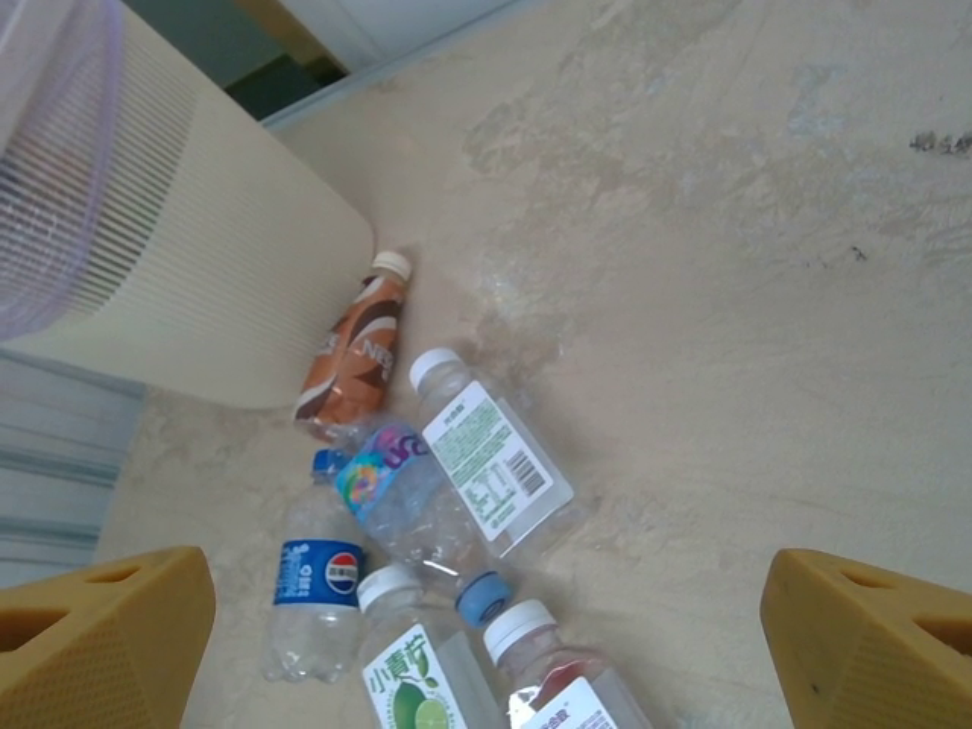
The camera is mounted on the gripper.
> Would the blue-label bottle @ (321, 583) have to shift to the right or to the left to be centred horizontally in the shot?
right
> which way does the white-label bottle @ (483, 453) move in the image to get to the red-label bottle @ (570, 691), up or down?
down
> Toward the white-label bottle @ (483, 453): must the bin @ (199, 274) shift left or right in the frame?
right
